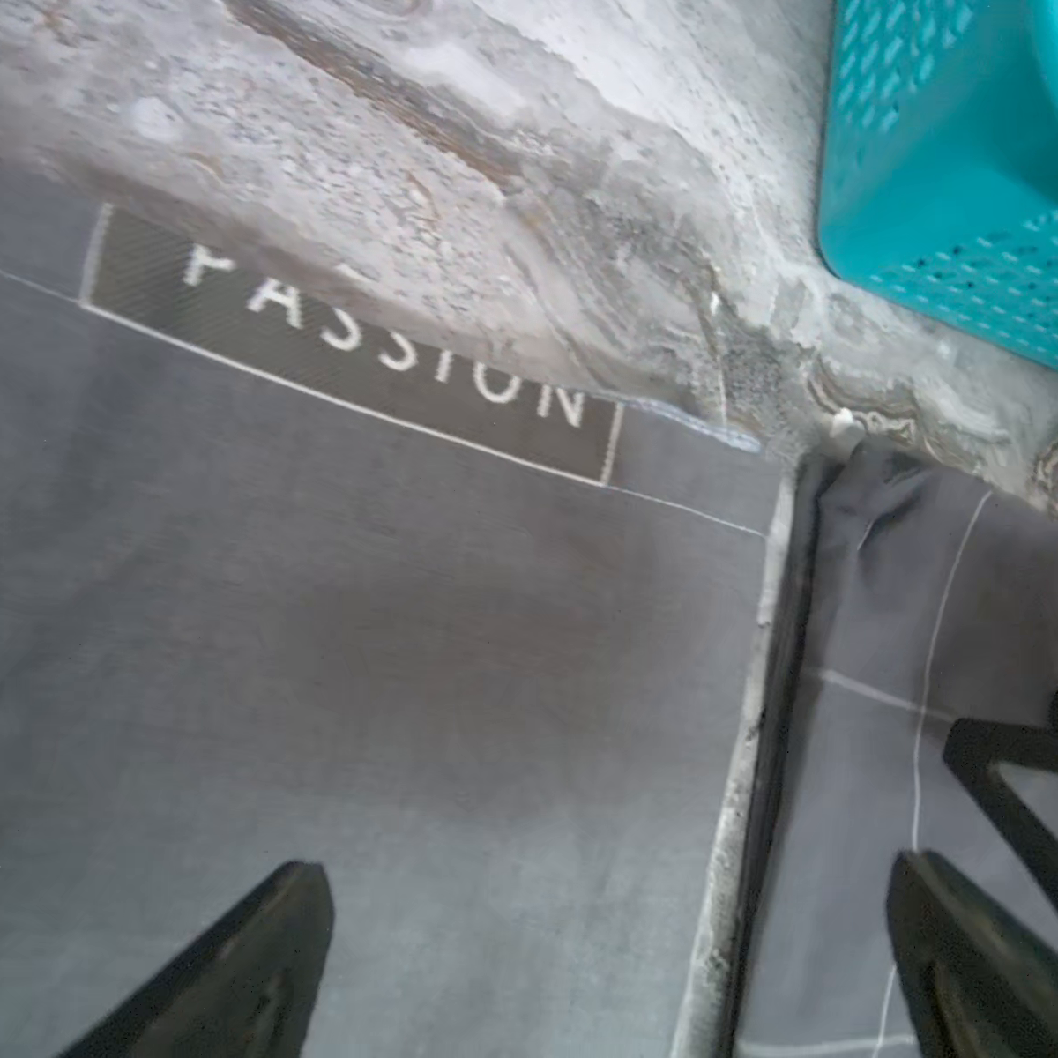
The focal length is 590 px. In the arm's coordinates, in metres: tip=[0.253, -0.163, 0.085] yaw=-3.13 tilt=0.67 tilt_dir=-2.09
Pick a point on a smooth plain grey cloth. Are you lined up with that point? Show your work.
Smooth plain grey cloth: at (234, 640)
Where the gripper would land if lowered vertically: (523, 769)
Offset right in the image ≈ -0.065 m
Offset up in the image ≈ 0.033 m
Image right, in the arm's axes = (cos(yaw), sin(yaw)) = (cos(-3.13), sin(-3.13)) = (-1.000, -0.012)
Image up, in the arm's axes = (-sin(yaw), cos(yaw)) = (0.012, -1.000)
Move = offset right · image right + offset up · image up = -0.065 · (-1.000, -0.012) + 0.033 · (0.012, -1.000) = (0.065, -0.032) m
New position = tip + move = (0.253, -0.163) + (0.065, -0.032) = (0.318, -0.195) m
Length of the move = √(0.065² + (-0.032)²) = 0.072 m
Lined up (within 0.02 m)? 0.072 ≥ 0.02, so no
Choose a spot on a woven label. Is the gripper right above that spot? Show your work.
Woven label: at (364, 349)
Where the gripper would land if lowered vertically: (523, 769)
Offset right in the image ≈ -0.040 m
Offset up in the image ≈ 0.095 m
Image right, in the arm's axes = (cos(yaw), sin(yaw)) = (cos(-3.13), sin(-3.13)) = (-1.000, -0.012)
Image up, in the arm's axes = (-sin(yaw), cos(yaw)) = (0.012, -1.000)
Move = offset right · image right + offset up · image up = -0.040 · (-1.000, -0.012) + 0.095 · (0.012, -1.000) = (0.041, -0.095) m
New position = tip + move = (0.253, -0.163) + (0.041, -0.095) = (0.294, -0.258) m
Length of the move = √(0.041² + (-0.095)²) = 0.103 m
Lined up (within 0.02 m)? 0.103 ≥ 0.02, so no
